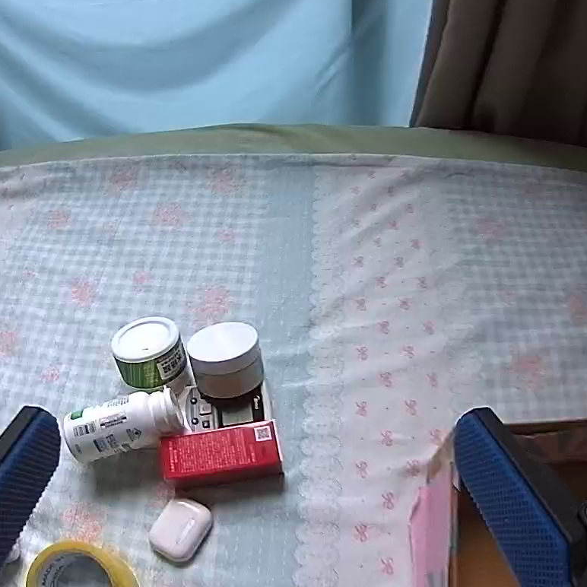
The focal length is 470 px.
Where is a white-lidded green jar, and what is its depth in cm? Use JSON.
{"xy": [150, 358], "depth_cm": 41.5}
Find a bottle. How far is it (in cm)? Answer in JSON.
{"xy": [125, 423], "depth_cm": 38.1}
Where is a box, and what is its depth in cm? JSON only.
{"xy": [239, 451], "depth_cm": 38.1}
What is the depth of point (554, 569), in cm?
6.1
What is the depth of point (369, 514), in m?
0.365
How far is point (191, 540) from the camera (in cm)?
35.5
